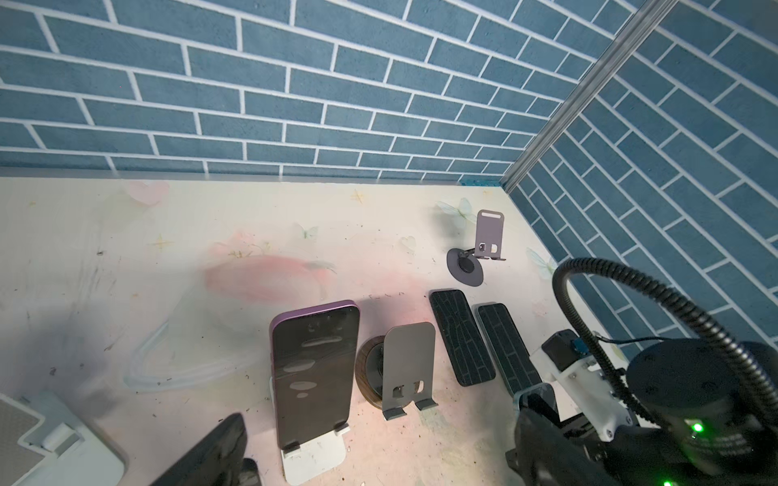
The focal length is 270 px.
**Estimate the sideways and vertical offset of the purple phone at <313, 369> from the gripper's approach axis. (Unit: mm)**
left by 56 / down by 90

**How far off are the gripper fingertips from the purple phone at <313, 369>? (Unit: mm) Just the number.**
147

